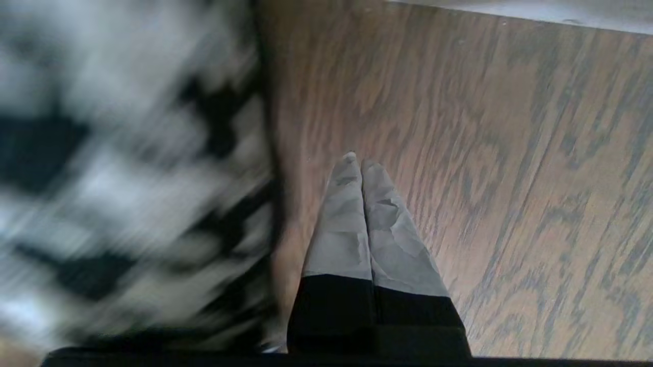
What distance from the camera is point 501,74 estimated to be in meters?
0.13

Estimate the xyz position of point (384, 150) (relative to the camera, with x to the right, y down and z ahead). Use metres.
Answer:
(0.026, -0.016, 0.158)

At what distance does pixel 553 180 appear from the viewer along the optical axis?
5.58 inches

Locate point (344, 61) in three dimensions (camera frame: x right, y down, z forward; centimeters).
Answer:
(0.7, -5.6, 15.0)

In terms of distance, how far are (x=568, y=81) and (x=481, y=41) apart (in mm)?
37

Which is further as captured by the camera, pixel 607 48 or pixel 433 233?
pixel 433 233

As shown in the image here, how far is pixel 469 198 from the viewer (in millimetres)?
155

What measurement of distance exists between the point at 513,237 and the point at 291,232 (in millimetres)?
115

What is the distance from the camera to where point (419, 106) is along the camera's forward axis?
0.15 m

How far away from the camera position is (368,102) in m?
0.15

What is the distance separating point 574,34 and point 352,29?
0.09 metres

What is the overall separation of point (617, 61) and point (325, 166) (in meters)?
0.12

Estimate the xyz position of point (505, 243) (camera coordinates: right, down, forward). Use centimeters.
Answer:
(8.4, 2.8, 15.7)

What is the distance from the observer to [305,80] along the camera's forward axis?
0.515 feet

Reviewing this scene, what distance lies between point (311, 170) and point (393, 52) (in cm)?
6.9

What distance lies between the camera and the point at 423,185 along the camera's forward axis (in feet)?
0.52

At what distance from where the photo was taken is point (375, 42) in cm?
14.3

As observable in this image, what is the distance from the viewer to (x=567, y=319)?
161 mm

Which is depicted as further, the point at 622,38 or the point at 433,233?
the point at 433,233

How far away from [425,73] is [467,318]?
129 mm
